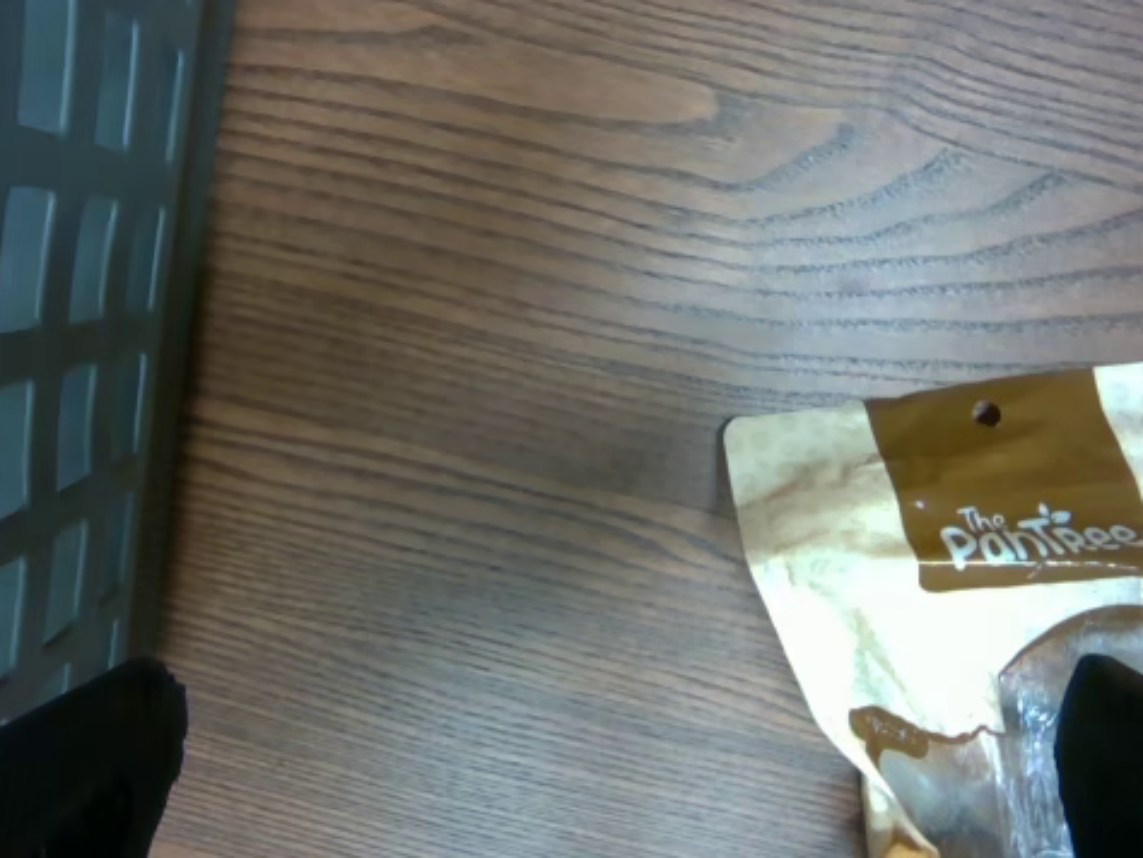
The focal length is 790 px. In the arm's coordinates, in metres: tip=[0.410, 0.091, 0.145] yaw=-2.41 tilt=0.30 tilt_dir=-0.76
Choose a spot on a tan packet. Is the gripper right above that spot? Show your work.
Tan packet: at (994, 524)
Spot straight below the gripper: (613, 460)
Gap right in the image ≈ 0.105 m
Gap up in the image ≈ -0.011 m
Image right, in the arm's axes = (cos(yaw), sin(yaw)) = (cos(-2.41), sin(-2.41)) = (-0.744, -0.668)
Image up, in the arm's axes = (-sin(yaw), cos(yaw)) = (0.668, -0.744)
Move = gap right * image right + gap up * image up = 0.105 * (-0.744, -0.668) + (-0.011) * (0.668, -0.744) = (-0.085, -0.062) m
New position = tip + move = (0.410, 0.091) + (-0.085, -0.062) = (0.325, 0.029) m
Distance to move = sqrt((-0.085)^2 + (-0.062)^2) = 0.105 m
Lined up (within 0.02 m)? 0.105 >= 0.02, so no
